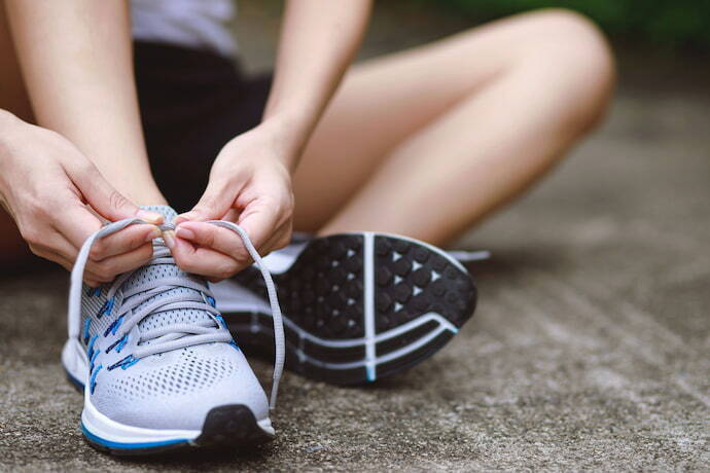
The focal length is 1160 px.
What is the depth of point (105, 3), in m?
0.67
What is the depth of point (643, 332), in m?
0.85
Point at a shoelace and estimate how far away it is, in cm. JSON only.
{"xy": [170, 303], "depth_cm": 62.1}
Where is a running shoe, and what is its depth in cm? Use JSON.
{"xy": [354, 304], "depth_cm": 71.2}
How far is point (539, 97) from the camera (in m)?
0.85
